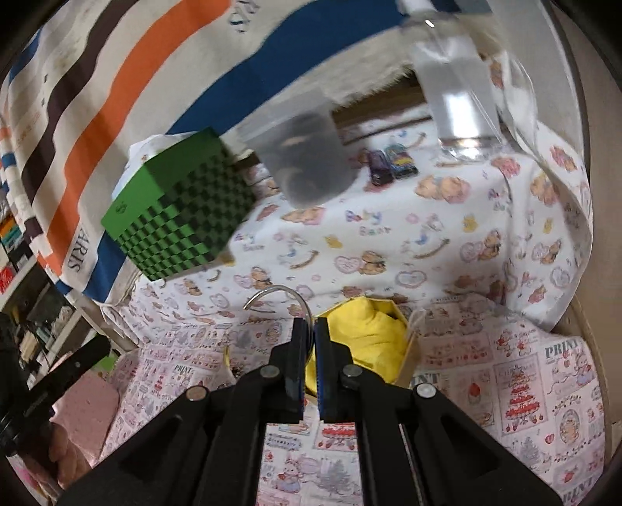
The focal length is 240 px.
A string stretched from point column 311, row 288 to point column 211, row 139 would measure 23.4 cm.
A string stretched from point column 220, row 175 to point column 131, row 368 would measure 53.3 cm.
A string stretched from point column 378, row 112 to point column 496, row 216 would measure 18.5 cm.
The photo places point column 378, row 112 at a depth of 24.5 cm.
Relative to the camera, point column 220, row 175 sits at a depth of 27.6 cm.
